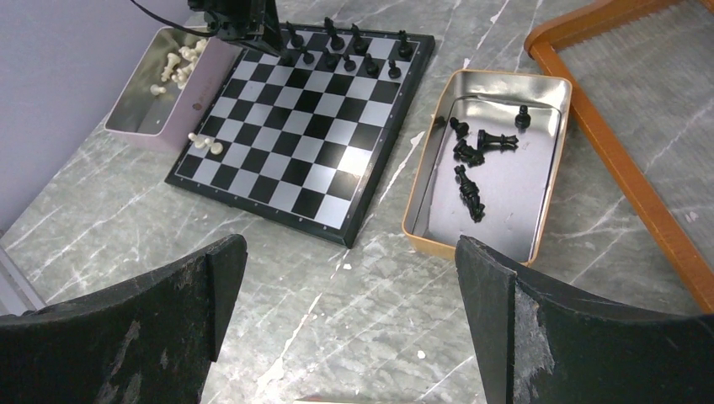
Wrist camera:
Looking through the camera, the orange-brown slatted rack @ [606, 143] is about 33.6cm away.
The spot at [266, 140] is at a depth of 46.2cm.
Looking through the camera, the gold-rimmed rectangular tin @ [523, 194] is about 36.1cm away.
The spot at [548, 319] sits 7.5cm from the camera.
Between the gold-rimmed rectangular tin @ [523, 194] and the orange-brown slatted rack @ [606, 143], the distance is 8.5cm.
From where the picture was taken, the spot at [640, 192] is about 31.3cm away.
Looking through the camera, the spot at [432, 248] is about 34.0cm away.
